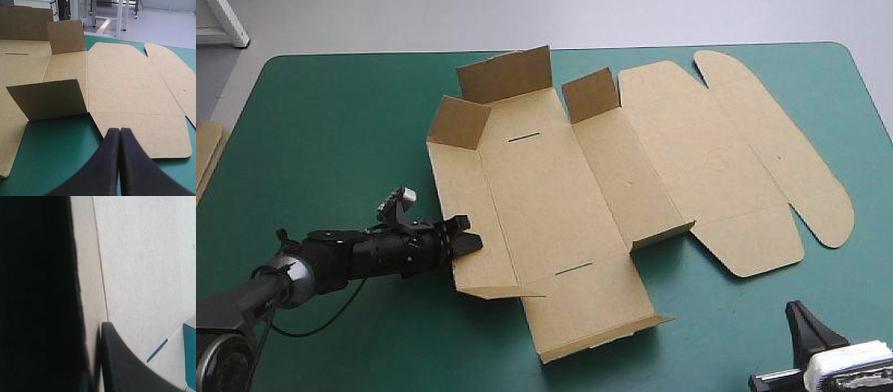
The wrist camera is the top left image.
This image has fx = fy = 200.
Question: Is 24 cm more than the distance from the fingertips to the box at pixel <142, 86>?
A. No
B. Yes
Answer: A

